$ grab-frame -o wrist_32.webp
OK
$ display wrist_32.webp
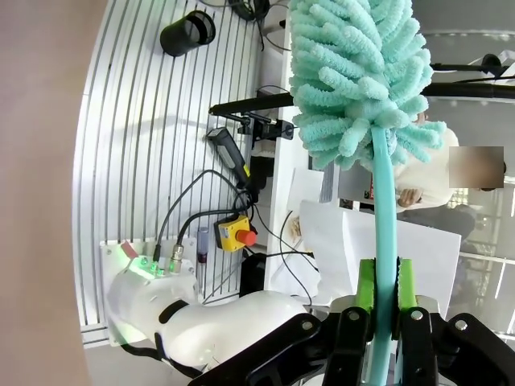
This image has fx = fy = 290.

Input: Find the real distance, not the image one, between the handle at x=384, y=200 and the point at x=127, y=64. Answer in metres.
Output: 0.441m
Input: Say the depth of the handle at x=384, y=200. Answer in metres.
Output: 0.129m
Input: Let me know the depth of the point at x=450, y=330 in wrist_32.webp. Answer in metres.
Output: 0.086m
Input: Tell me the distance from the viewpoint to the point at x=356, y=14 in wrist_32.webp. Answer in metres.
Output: 0.124m
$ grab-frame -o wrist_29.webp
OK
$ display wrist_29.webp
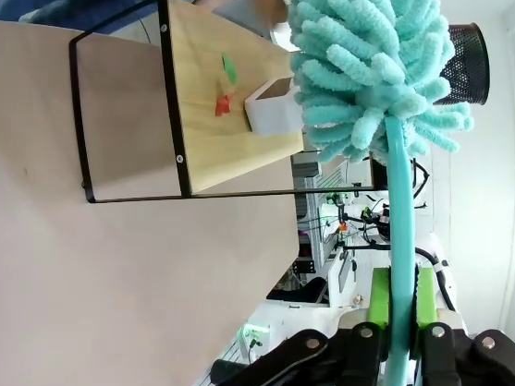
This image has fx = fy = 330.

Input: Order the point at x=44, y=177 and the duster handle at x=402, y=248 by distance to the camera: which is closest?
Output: the duster handle at x=402, y=248
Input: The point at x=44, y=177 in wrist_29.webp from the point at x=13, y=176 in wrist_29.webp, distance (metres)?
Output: 0.047m
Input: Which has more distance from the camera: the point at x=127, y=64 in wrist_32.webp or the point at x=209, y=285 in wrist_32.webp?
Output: the point at x=209, y=285 in wrist_32.webp
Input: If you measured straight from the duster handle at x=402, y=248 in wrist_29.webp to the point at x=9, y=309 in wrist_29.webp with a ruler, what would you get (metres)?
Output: 0.389m
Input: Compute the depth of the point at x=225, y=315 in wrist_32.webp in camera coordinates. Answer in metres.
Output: 0.334m
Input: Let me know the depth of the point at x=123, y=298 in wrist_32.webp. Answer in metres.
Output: 0.413m
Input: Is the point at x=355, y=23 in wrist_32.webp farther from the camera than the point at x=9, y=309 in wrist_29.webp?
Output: no
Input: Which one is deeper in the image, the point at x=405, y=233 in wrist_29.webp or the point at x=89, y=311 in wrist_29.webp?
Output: the point at x=89, y=311 in wrist_29.webp
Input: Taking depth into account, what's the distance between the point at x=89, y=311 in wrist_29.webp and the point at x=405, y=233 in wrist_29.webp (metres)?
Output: 0.435m
